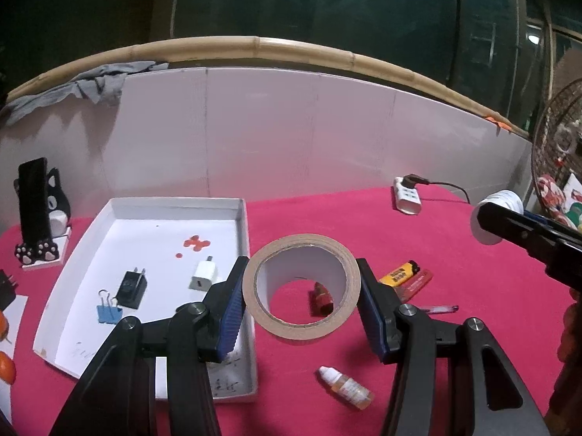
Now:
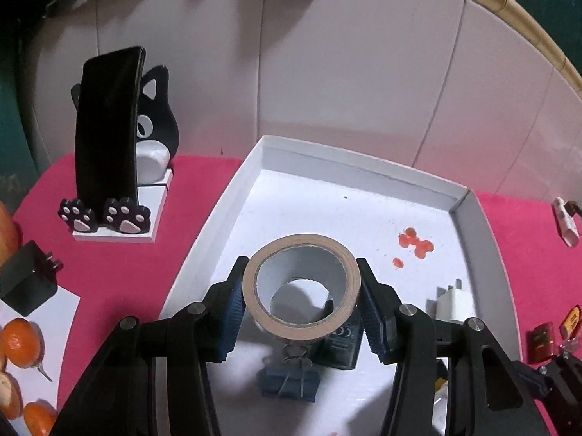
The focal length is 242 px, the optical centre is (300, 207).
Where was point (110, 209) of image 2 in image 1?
[40, 245]
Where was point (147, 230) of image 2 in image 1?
[58, 257]
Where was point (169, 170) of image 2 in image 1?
[69, 227]
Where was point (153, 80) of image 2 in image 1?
[52, 176]
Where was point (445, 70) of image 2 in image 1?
[203, 126]
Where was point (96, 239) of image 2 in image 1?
[34, 267]
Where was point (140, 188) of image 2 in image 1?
[54, 239]
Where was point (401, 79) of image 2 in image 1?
[174, 143]
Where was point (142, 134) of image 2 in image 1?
[52, 207]
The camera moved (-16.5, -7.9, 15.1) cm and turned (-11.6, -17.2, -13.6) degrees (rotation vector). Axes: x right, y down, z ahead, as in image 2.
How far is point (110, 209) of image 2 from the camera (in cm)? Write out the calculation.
Same point in image 1: (40, 245)
Lens distortion: too large to triangulate
Depth ≈ 14.7 cm
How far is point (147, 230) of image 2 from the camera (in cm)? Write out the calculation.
Same point in image 1: (58, 257)
Lens distortion: too large to triangulate
Depth ≈ 17.5 cm
